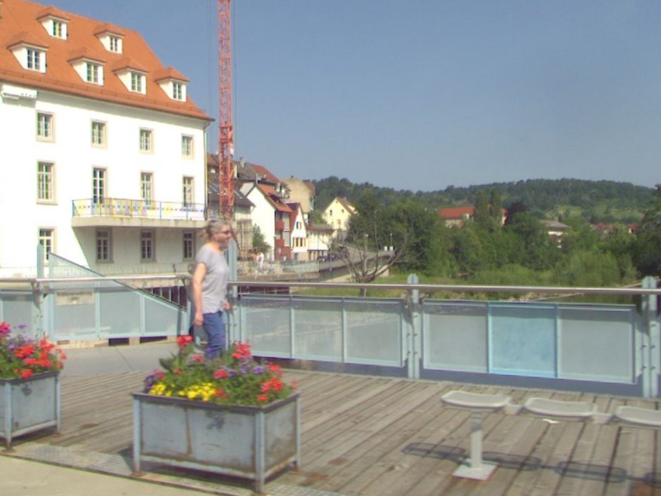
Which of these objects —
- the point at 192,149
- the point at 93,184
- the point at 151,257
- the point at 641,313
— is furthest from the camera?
the point at 192,149

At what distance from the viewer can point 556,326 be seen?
7.61 m

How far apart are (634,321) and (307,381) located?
3.23 metres

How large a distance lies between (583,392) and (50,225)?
1489 inches

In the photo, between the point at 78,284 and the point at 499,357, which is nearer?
the point at 499,357

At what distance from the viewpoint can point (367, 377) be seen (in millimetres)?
8192

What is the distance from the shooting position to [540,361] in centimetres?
767

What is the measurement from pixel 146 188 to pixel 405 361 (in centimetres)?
4067

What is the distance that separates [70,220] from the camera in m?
41.5

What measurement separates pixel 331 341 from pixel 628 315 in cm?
307

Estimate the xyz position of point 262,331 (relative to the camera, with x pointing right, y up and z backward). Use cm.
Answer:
(-83, -98, -891)

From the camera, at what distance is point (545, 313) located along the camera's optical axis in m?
7.66

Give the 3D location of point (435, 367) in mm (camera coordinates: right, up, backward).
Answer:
(1087, -1227, -8077)

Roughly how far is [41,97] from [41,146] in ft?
8.68

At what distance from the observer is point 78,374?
8191 mm

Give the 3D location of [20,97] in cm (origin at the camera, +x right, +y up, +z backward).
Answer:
(-1692, 796, -3892)

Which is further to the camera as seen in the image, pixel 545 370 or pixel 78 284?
pixel 78 284

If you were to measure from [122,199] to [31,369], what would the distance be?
133 ft

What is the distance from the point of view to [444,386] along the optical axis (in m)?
7.74

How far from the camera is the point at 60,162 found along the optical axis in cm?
4107

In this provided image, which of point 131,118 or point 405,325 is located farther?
point 131,118

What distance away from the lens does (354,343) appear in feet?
27.7

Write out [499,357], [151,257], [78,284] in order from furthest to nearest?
[151,257], [78,284], [499,357]
